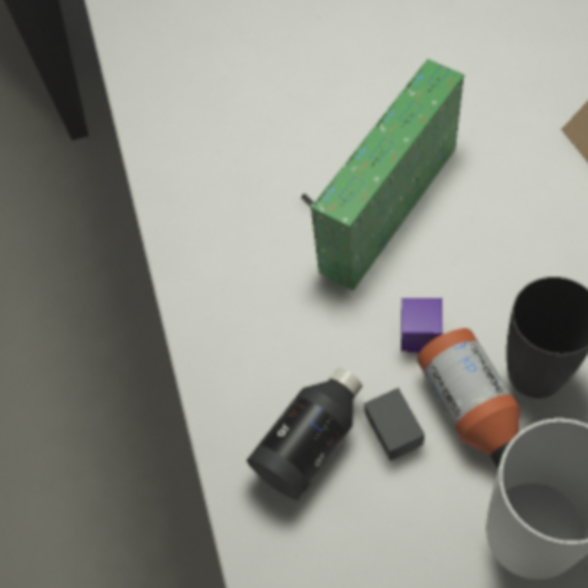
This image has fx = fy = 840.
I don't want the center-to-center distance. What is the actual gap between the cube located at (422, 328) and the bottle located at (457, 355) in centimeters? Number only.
1

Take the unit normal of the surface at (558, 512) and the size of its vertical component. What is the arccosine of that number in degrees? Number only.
0

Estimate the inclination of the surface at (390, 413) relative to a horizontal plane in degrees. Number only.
0

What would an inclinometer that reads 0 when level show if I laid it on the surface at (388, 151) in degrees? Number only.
0

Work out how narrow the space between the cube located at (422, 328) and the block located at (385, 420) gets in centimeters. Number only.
5

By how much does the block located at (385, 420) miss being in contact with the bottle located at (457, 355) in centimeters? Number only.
3

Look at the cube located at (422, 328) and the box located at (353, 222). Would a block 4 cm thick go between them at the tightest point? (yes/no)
yes

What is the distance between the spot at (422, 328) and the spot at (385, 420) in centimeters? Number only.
10

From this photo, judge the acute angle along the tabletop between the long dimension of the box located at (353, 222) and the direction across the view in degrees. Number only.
56

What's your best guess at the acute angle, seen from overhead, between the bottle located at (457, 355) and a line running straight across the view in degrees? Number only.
67

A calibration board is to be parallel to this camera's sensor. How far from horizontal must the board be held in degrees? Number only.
32

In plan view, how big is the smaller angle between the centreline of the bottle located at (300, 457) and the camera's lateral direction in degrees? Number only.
54

